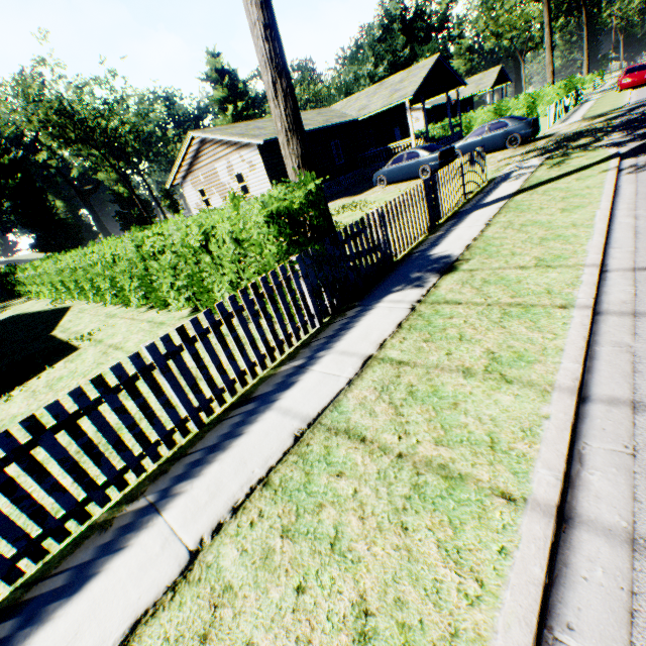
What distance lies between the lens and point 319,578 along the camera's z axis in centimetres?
212

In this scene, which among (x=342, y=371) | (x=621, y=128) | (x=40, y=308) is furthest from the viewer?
(x=40, y=308)

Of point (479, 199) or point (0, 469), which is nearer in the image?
point (0, 469)

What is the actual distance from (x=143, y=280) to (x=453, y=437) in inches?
351

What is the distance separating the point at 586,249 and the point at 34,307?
27.0 metres

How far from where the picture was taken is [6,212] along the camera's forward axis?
232 ft

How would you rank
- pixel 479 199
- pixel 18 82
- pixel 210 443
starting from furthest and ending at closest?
pixel 18 82, pixel 479 199, pixel 210 443

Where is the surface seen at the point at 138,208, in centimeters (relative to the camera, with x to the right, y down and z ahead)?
(-4003, -2489, 7019)

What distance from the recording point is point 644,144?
32.0 feet

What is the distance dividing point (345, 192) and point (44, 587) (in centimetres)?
2515

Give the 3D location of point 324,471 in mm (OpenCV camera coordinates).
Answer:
(13, 1309, 2840)

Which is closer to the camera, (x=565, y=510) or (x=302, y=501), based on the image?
(x=565, y=510)

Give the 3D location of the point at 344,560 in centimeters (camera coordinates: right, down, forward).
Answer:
(15, 160, 217)

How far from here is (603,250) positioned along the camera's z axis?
4859mm

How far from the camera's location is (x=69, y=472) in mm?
3076

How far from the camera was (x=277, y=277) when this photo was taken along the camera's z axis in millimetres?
4793

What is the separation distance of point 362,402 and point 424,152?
56.9 feet

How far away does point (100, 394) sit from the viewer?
3.22m

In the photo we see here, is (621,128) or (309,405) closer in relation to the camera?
(309,405)

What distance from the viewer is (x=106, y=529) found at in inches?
119

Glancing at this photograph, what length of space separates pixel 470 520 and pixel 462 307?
302 cm

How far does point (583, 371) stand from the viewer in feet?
10.1

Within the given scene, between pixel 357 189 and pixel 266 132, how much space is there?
288 inches
